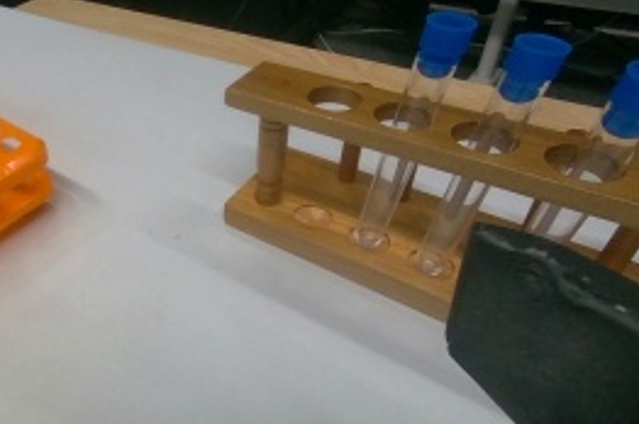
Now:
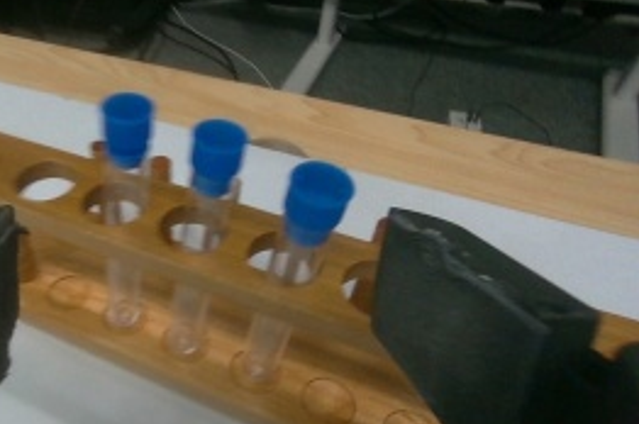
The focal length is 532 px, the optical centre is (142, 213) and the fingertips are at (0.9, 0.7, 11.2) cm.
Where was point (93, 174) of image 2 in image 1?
[376, 95]
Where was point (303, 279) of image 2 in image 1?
[611, 175]
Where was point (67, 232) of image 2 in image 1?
[366, 135]
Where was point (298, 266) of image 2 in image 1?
[607, 163]
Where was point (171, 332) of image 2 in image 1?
[417, 255]
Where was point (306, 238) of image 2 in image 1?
[630, 127]
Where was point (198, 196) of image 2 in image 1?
[503, 101]
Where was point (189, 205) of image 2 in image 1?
[482, 117]
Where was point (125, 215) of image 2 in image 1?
[410, 129]
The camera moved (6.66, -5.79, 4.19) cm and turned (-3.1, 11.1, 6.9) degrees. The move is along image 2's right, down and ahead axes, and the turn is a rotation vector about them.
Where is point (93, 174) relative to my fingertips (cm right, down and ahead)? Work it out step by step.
In image 1: (376, 95)
Lens distortion: small
Without the rotation = (376, 95) rotated by (3.1, -11.1, -6.9) degrees = (248, 52)
Shift in x = 248 - 93 = 155 px
Pixels from centre = 248 - 142 = 106 px
Depth = (focal length · move right - pixels from centre · move ahead) / shift = (532 · 6.66 - 106 · 4.19) / 155 = (3543.12 - 444.14) / 155 = 3098.98 / 155 = 20.0 cm
Right of the camera = (x - centre x) · depth / focal length = (93 - 142) · 20.0 / 532 = -1.8 cm
Down from the camera = (y - centre y) · depth / focal length = (174 - 213) · 20.0 / 532 = -1.5 cm
From the fingertips = (right, down, depth) - fingertips = (-1.8, -1.5, 20.0) - (0.9, 0.7, 11.2) = (-2.7, -2.2, 8.8) cm
Would closing now pinch that exact spot? no
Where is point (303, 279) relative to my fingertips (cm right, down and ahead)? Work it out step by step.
In image 1: (611, 175)
Lens distortion: small
Without the rotation = (611, 175) rotated by (3.1, -11.1, -6.9) degrees = (447, 109)
Shift in y = 109 - 279 = -170 px
Pixels from centre = 109 - 213 = -104 px
Depth = (focal length · move down - pixels from centre · move ahead) / shift = (532 · (-5.79) - (-104) · 4.19) / (-170) = (-3080.28 - (-435.76)) / (-170) = -2644.52 / (-170) = 15.6 cm
Right of the camera = (x - centre x) · depth / focal length = (303 - 142) · 15.6 / 532 = 4.7 cm
Down from the camera = (y - centre y) · depth / focal length = (279 - 213) · 15.6 / 532 = 1.9 cm
From the fingertips = (right, down, depth) - fingertips = (4.7, 1.9, 15.6) - (0.9, 0.7, 11.2) = (3.8, 1.2, 4.4) cm
Would closing now pinch that exact spot? no
